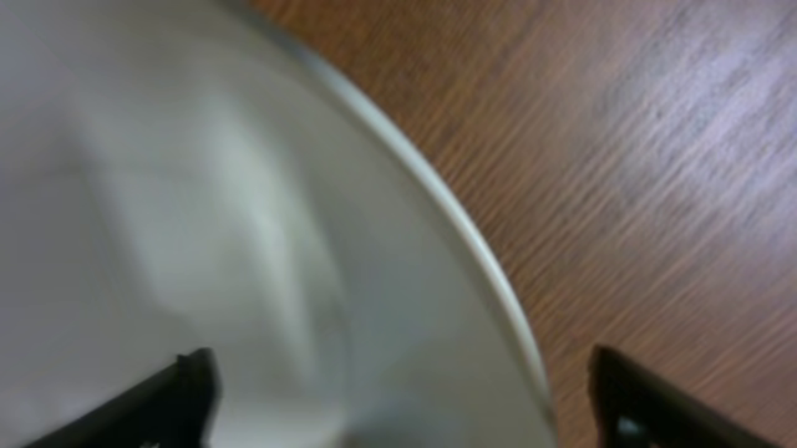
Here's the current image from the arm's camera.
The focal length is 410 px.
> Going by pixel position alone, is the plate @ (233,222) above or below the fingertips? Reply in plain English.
In the photo, the plate @ (233,222) is above the fingertips.
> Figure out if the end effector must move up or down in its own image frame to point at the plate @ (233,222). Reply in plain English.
Shift up.
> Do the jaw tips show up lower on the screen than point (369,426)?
No.
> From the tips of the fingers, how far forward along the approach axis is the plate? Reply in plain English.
0.024 metres.
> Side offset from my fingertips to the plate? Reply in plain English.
0.042 metres left, roughly.
